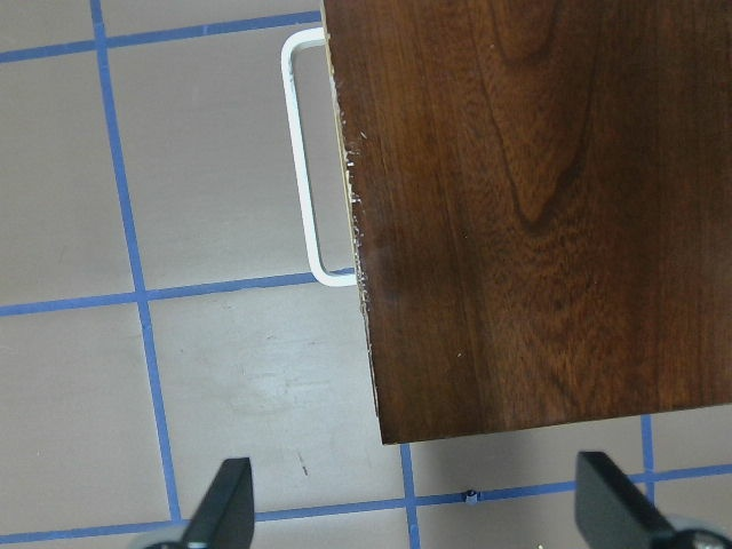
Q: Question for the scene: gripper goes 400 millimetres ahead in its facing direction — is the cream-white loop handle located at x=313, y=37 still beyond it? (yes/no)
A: No.
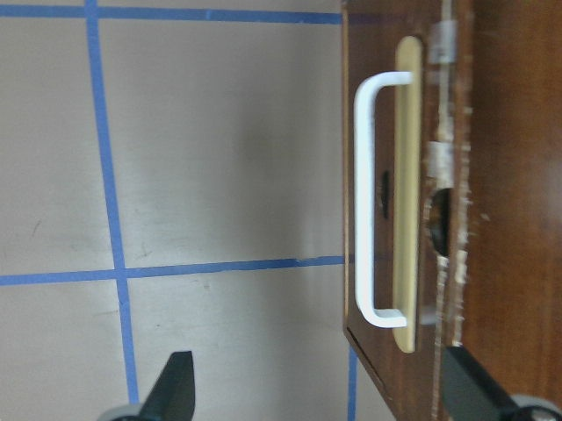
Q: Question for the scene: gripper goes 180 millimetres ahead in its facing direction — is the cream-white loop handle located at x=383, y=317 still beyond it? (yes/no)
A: No.
